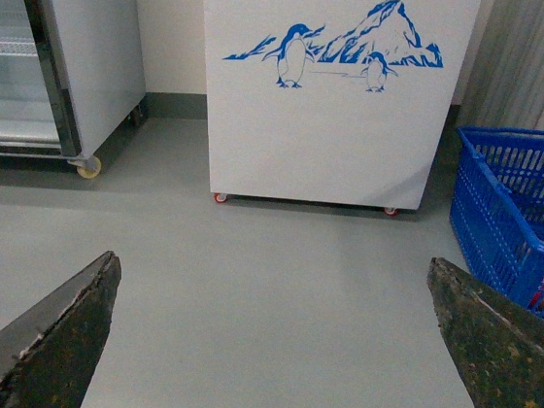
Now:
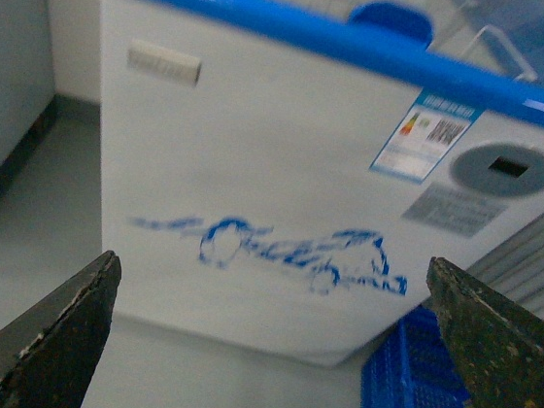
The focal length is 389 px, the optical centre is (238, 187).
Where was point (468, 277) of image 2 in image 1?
on the gripper
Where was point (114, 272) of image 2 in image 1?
on the gripper
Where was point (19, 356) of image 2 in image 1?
on the gripper
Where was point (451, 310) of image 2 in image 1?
on the gripper
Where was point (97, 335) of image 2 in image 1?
on the gripper
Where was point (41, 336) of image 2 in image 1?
on the gripper
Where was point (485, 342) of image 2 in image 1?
on the gripper
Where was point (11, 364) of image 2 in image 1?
on the gripper
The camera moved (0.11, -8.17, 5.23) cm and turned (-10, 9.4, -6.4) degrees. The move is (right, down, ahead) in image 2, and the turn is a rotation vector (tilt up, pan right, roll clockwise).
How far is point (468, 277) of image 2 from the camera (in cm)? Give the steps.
Match in image 1: it moves with the camera, so can't triangulate
Estimated depth ≈ 8.9 cm
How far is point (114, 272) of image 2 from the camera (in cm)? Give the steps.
Match in image 1: it moves with the camera, so can't triangulate
Estimated depth ≈ 9.6 cm
